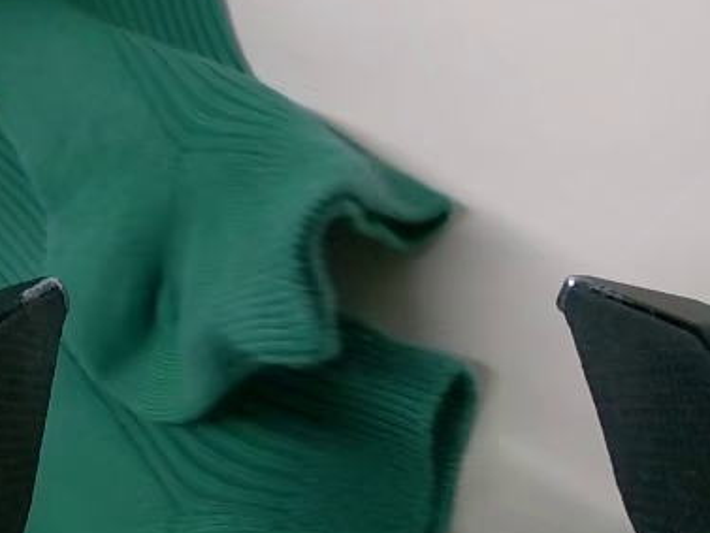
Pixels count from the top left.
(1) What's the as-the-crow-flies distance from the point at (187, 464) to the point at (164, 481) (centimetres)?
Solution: 0.6 centimetres
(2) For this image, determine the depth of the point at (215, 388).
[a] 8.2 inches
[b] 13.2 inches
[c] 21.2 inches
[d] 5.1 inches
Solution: d
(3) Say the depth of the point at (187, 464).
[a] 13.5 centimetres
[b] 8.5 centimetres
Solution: a
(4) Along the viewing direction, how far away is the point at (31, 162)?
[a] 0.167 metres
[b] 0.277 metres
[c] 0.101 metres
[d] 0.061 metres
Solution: a
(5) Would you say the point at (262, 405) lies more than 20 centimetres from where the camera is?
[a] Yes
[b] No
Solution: b
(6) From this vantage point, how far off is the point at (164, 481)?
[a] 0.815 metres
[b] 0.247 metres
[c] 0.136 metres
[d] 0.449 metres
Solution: c
